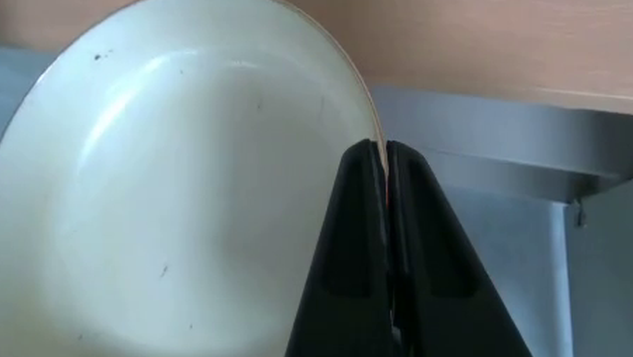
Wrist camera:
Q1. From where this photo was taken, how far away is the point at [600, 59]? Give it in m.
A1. 0.190 meters

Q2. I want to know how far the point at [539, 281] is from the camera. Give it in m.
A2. 0.770 meters

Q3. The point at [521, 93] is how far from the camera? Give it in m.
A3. 0.197 meters

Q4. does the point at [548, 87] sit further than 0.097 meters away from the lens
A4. Yes

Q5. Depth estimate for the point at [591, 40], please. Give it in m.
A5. 0.193 meters

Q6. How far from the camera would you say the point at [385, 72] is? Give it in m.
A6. 0.218 meters

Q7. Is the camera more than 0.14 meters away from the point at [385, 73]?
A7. Yes

